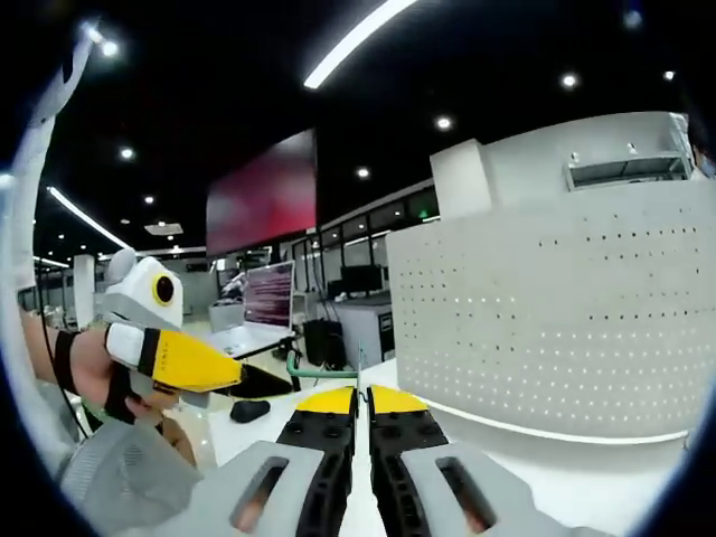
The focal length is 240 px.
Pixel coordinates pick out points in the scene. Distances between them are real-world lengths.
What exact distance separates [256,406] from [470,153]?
3.02 meters

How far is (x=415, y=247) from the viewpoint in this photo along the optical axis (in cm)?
45.0

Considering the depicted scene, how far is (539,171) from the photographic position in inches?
75.42

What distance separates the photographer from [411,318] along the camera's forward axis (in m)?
0.47

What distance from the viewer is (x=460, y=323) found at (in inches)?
14.96

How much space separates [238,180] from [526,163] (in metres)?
2.87

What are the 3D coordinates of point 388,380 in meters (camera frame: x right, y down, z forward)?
(0.073, 0.283, 0.593)

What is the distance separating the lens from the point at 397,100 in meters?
2.05

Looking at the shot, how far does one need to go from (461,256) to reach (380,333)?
205.6 centimetres

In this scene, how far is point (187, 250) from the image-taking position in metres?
4.75

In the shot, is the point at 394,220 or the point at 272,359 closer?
the point at 272,359

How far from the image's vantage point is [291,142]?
0.67 m

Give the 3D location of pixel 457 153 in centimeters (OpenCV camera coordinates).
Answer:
(118.6, -152.7, 248.9)

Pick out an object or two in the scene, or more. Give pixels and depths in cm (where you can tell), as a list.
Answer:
- thin green hook (323, 374)
- desk (582, 492)
- plate (559, 324): 23.7 cm

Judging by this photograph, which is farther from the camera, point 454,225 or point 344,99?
point 344,99

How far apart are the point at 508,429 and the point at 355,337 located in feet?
7.58

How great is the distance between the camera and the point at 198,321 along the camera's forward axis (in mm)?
4662
